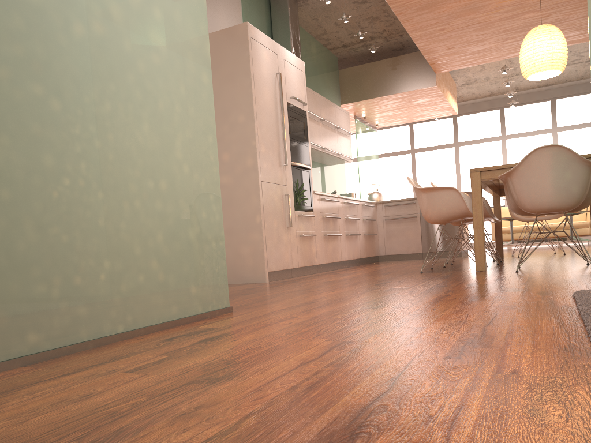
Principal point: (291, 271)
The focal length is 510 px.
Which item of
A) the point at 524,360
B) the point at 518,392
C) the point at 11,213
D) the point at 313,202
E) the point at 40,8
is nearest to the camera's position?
the point at 518,392

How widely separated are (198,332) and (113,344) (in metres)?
0.30

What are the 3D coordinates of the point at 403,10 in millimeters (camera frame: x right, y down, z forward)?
(1218, -2845, 5564)

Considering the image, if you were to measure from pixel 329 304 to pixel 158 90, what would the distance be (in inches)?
48.1

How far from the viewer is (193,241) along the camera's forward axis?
2.21 meters

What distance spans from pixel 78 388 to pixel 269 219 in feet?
11.7

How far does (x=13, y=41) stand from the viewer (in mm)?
1488

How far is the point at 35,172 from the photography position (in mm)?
1533

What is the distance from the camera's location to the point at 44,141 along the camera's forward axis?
1.57m

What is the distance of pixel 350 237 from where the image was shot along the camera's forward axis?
6.51m

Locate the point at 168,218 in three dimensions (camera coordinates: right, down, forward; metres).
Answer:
(-0.50, -0.21, 2.07)

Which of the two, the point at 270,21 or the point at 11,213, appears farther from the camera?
the point at 270,21

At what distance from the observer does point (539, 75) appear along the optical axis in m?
5.04

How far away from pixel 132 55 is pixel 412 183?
9.80 feet

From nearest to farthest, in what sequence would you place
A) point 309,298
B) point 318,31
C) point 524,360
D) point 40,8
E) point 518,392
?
point 518,392
point 524,360
point 40,8
point 309,298
point 318,31

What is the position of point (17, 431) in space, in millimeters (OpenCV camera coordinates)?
(-475, 277, 882)

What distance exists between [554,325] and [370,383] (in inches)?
31.4

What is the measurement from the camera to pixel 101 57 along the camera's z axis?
1.79 m

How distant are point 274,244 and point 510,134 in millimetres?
8840

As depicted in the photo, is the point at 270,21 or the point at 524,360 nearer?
the point at 524,360

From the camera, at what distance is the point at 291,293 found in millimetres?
3214

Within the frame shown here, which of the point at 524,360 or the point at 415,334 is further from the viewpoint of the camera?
the point at 415,334

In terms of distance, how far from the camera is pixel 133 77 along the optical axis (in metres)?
1.93
